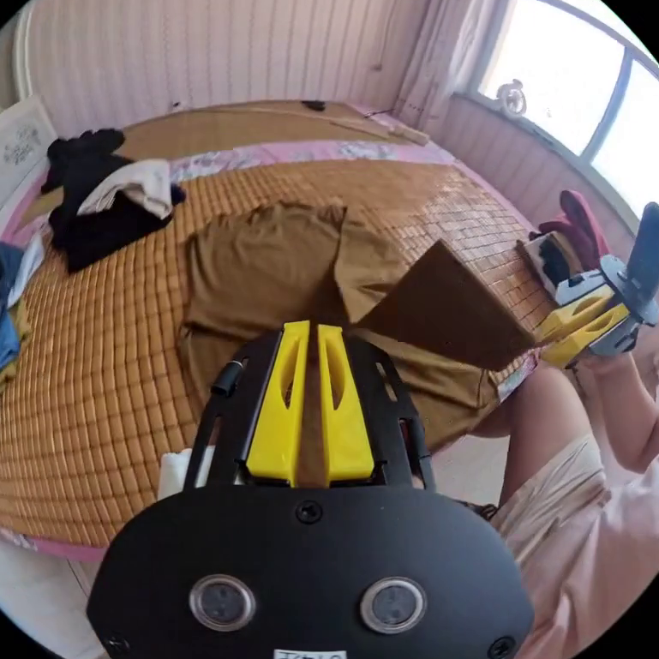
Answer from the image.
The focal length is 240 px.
Question: For point 151,478 and point 434,359, whose distance to the camera is larger?
Answer: point 434,359

Question: What distance is there between point 434,359 and point 416,143?
Answer: 127.4 cm

Question: Can you tell how far point 128,201 is from the camera?
Answer: 38.6 cm

Question: What's the 3D distance point 151,478 to point 128,201?
Answer: 56.8 cm

